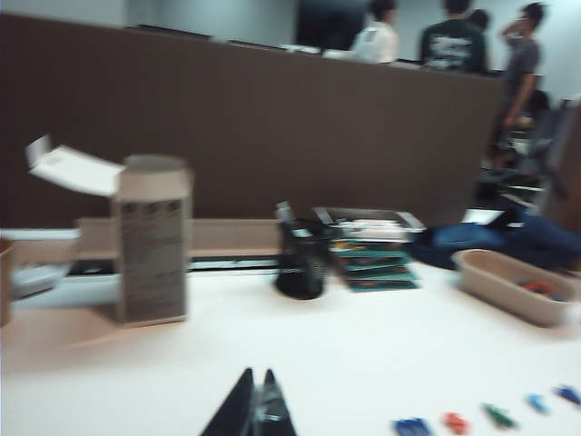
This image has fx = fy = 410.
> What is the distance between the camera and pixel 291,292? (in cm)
Approximately 61.8 cm
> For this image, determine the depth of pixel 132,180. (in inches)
Approximately 17.7 in
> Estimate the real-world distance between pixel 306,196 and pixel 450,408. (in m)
Approximately 0.459 m
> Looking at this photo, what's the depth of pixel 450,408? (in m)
Approximately 0.438 m
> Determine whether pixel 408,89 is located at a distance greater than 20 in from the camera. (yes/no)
Yes
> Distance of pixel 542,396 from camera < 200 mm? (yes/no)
No
